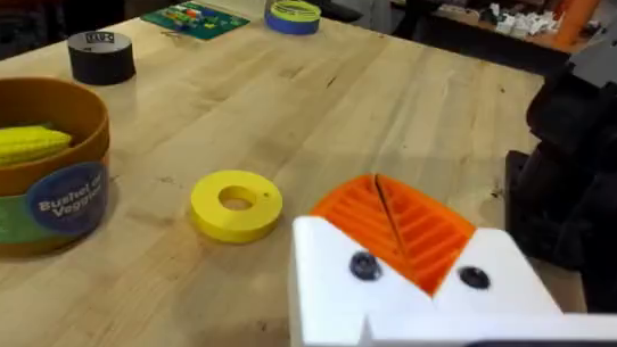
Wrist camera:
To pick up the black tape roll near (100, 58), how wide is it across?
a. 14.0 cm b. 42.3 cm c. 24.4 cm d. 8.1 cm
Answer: d
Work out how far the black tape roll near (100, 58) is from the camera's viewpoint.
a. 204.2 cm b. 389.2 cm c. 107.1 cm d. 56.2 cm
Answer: d
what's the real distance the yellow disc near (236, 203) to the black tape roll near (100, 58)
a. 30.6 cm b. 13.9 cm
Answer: a
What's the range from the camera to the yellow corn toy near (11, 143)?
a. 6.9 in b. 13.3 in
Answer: b
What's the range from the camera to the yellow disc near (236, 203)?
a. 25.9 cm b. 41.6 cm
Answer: b
